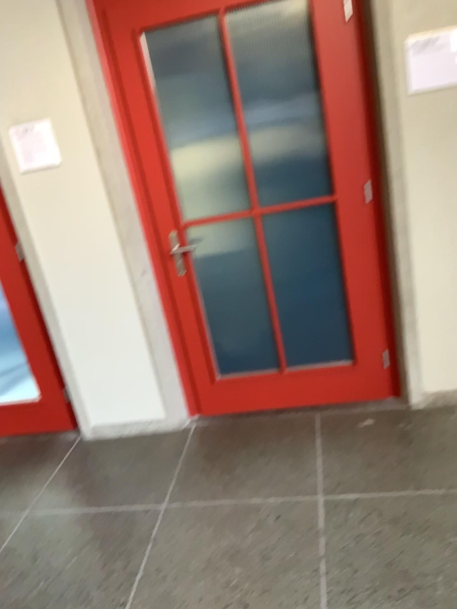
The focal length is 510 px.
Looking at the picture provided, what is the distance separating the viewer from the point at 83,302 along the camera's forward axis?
2.70 metres

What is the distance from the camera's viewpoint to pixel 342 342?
266 centimetres

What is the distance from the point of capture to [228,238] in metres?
3.49

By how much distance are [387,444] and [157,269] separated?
1.41 m

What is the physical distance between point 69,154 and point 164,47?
1.31m

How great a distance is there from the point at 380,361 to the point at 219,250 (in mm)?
1403

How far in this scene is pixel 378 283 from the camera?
254cm

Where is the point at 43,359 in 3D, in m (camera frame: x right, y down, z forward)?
(-1.07, 0.32, 2.95)

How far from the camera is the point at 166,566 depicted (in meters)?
1.94

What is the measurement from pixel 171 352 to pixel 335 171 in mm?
1269

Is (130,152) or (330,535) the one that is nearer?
(330,535)

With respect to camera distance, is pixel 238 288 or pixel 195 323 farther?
pixel 238 288

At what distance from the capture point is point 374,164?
236 cm

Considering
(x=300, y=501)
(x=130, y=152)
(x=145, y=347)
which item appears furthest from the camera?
(x=145, y=347)

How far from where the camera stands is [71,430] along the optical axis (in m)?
3.08

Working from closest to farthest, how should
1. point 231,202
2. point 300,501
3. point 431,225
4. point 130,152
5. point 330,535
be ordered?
point 330,535
point 300,501
point 431,225
point 130,152
point 231,202

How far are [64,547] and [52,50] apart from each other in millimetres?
2163

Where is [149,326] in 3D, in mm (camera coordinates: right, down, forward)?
(-416, 122, 2688)

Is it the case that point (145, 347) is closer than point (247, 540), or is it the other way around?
point (247, 540)

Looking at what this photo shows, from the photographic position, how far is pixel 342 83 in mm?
2242

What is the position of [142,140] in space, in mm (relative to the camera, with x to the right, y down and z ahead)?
(-412, -774, 2443)

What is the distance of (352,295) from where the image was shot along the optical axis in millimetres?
2549

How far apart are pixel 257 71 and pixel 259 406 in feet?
5.61
